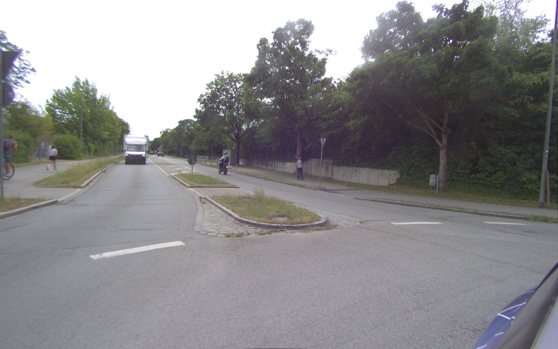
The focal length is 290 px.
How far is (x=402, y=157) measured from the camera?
18.1 meters

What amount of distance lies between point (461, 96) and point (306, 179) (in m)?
10.8

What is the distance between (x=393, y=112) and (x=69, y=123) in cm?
4592

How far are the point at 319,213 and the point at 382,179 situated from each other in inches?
524

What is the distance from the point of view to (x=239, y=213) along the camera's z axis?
24.4ft

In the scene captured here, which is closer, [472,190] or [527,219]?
[527,219]

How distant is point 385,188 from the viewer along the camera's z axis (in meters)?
16.9

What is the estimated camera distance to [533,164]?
1358 centimetres

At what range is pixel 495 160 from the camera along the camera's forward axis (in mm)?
14566

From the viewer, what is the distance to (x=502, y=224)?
799 cm

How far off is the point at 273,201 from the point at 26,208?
623 centimetres

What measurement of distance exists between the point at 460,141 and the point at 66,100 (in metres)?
51.5

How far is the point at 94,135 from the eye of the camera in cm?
4570

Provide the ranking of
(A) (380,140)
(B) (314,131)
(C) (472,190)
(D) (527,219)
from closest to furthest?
(D) (527,219) < (C) (472,190) < (A) (380,140) < (B) (314,131)

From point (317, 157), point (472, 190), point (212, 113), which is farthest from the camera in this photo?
point (212, 113)

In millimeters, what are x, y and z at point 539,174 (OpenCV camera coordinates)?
(12247, 134, 13380)

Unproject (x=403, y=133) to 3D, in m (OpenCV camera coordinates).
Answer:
(8.08, -2.27, 18.23)

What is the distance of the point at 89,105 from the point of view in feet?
147

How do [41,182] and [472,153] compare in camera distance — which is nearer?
[41,182]

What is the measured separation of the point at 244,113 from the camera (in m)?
26.4

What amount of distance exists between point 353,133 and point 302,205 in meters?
11.5

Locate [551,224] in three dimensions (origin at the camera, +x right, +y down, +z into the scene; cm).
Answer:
(789, 148, 823)

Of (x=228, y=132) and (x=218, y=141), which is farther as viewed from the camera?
(x=218, y=141)
